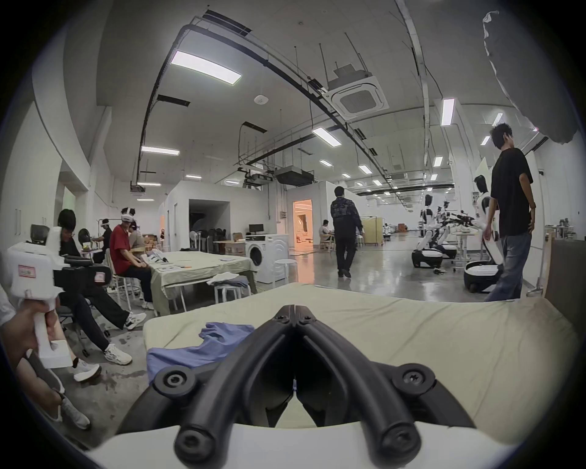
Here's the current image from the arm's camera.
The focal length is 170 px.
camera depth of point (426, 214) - 9.8 feet
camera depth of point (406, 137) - 19.3 feet
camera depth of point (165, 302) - 4.1 feet
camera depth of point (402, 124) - 17.3 feet
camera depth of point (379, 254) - 18.1 feet
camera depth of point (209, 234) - 22.6 feet
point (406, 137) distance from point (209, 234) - 31.8 feet
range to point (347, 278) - 10.5 feet
